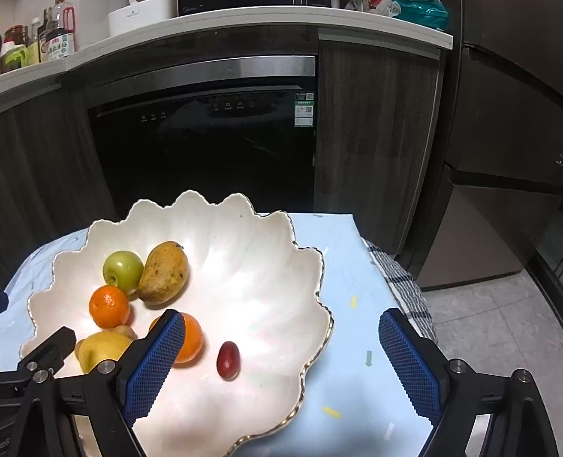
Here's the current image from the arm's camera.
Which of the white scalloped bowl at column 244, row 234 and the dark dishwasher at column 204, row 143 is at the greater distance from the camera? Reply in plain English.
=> Between the white scalloped bowl at column 244, row 234 and the dark dishwasher at column 204, row 143, the object deeper in the scene is the dark dishwasher.
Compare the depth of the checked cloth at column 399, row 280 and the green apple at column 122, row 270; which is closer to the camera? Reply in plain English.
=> Between the checked cloth at column 399, row 280 and the green apple at column 122, row 270, the lens is nearest to the green apple.
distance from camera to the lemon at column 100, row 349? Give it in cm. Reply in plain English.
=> The distance between the lens and the lemon at column 100, row 349 is 14.9 cm.
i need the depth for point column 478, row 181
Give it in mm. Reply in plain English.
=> The range from the camera to point column 478, row 181 is 571 mm.
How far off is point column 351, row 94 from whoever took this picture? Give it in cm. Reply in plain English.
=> Point column 351, row 94 lies at roughly 55.3 cm from the camera.
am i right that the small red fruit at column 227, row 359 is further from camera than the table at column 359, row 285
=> no
